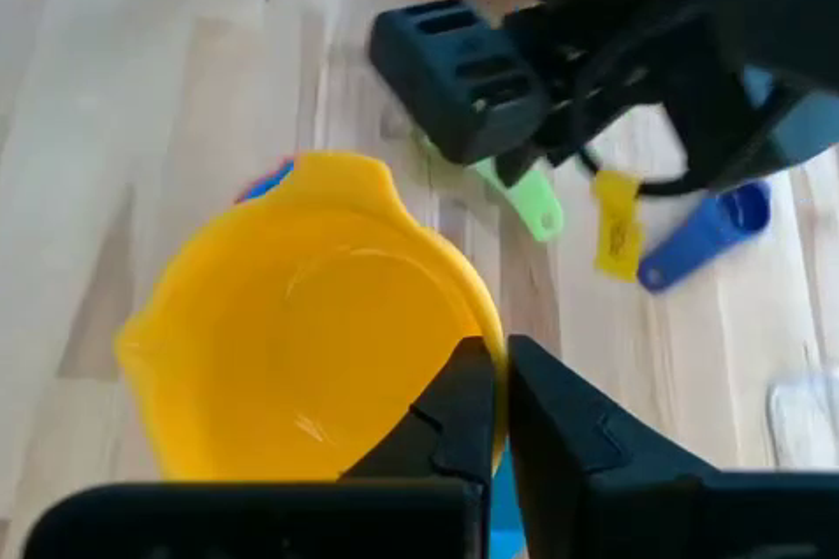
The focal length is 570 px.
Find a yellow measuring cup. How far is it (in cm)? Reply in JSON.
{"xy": [319, 299], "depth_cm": 12.6}
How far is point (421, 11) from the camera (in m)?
0.179
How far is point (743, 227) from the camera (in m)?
0.447
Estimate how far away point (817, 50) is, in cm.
10.8
